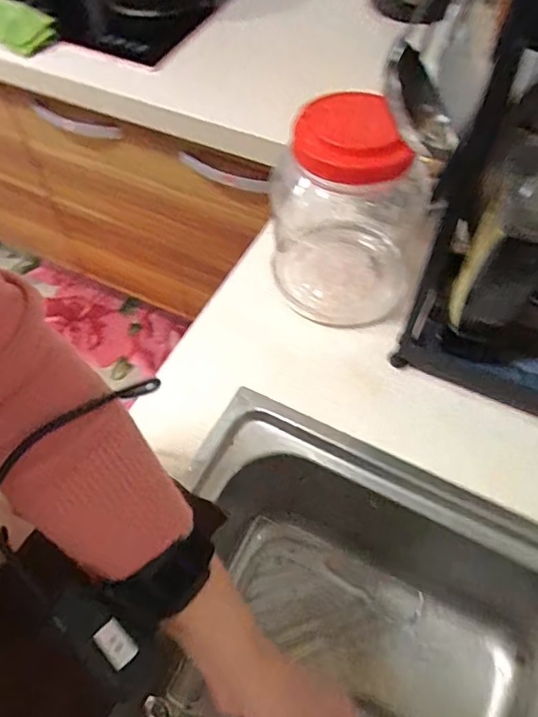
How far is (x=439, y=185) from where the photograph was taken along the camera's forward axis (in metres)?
0.550

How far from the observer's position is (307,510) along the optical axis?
64.7 centimetres

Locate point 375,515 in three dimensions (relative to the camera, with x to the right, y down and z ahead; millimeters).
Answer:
(117, 172, 594)

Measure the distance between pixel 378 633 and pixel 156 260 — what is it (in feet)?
3.002

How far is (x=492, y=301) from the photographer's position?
631 mm

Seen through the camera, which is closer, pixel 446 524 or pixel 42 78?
pixel 446 524

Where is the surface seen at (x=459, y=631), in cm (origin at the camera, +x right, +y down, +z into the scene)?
(22.1, 31.6, 62.6)

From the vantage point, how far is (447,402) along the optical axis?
596mm

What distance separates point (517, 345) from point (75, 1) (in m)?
1.068

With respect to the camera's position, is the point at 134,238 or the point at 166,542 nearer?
the point at 166,542

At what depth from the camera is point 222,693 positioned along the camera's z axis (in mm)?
344

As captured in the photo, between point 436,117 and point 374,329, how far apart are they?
0.828ft

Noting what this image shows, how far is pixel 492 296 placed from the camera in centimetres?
62.6

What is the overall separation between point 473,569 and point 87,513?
17.01 inches

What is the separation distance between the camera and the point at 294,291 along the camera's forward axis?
0.655m

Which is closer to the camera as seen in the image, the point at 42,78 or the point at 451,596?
the point at 451,596

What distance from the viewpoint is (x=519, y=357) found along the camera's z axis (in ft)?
1.865

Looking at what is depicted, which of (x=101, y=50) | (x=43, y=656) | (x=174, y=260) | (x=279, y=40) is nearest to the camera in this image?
(x=43, y=656)

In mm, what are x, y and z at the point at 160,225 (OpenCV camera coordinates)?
(-232, -286, 1157)

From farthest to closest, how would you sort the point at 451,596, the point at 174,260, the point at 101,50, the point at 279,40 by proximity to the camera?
the point at 174,260
the point at 101,50
the point at 279,40
the point at 451,596

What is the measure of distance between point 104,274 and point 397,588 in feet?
3.474

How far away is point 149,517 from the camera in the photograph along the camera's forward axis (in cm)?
32.1

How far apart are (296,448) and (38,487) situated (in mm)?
309
